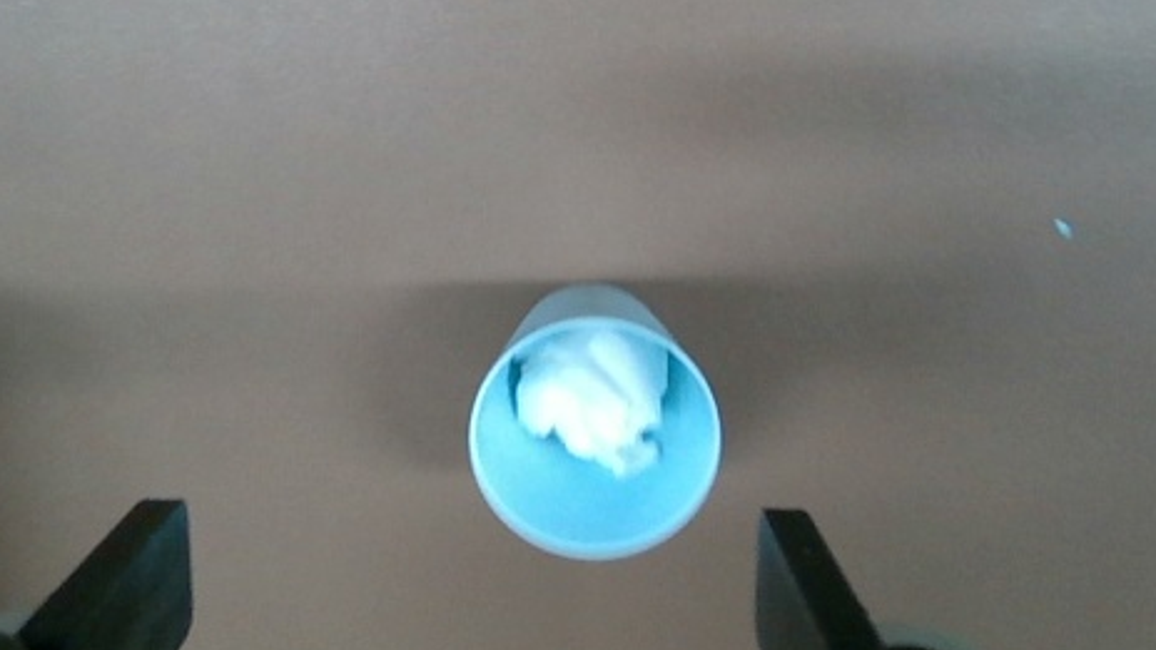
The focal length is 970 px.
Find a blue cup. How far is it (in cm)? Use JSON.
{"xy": [574, 509], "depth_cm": 32.4}
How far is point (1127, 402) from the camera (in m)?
0.375
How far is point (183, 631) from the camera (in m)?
0.150
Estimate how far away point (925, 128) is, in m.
0.359
